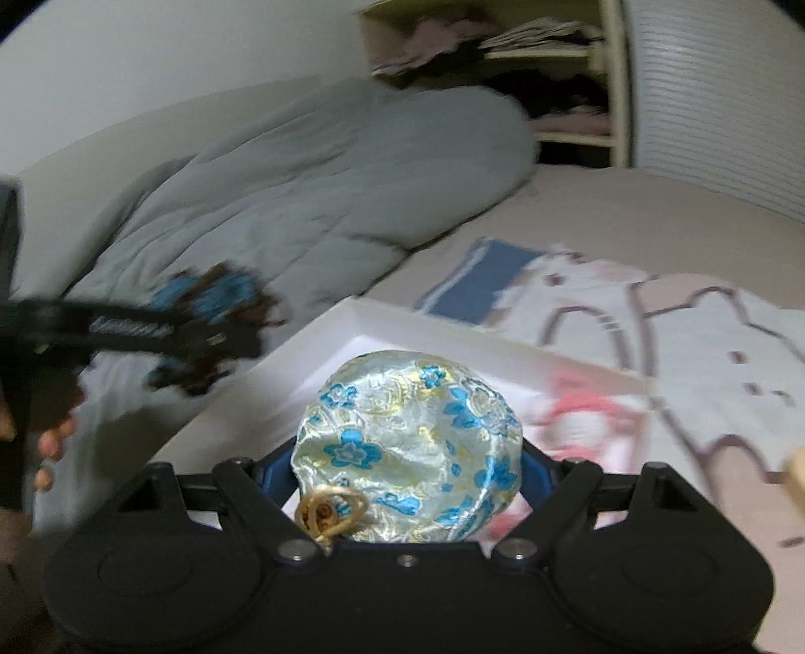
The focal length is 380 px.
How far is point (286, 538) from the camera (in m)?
0.057
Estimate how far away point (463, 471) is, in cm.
10.5
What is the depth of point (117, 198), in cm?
46.4
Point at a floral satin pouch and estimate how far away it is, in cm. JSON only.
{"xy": [410, 443], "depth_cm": 11.3}
